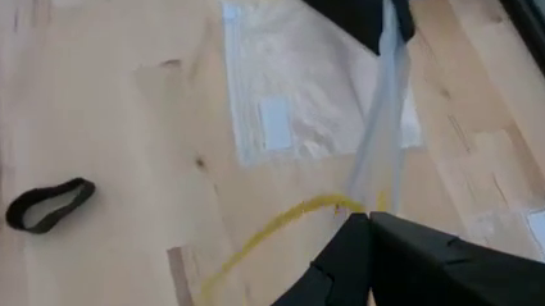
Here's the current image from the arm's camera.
Q1. What's the distance from my viewpoint to pixel (55, 159)?
A1. 33.4 centimeters

Q2. What's the distance from my viewpoint to pixel (249, 205)?
A2. 31.8 centimeters

Q3. Looking at this photo, what's the depth of pixel (418, 242)?
A3. 7.7 centimeters

Q4. Would you say pixel (107, 205) sits under 20 centimeters away from the camera? Answer yes or no.
A4. no

Q5. Work out how far pixel (463, 88) is from the camera's viewpoint.
A5. 35.6 centimeters

Q6. i need the depth for pixel (44, 60)
A6. 36.7 centimeters

Q7. In the actual world, pixel (55, 159) is how far from pixel (95, 219)?
A7. 5.8 centimeters

